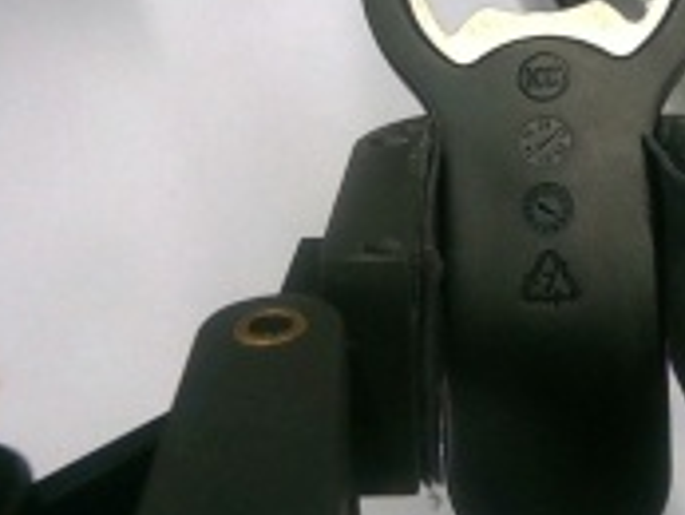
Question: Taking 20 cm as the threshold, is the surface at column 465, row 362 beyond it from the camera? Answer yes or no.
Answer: no

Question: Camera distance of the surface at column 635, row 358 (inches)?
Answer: The surface at column 635, row 358 sits about 3.4 in away.

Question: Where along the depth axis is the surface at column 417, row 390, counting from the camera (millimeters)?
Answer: The surface at column 417, row 390 sits about 81 mm away.

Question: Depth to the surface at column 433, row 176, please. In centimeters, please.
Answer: That's 9.1 cm.

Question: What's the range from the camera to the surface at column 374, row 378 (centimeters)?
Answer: About 8.1 cm from the camera.

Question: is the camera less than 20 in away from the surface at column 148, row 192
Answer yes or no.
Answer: yes

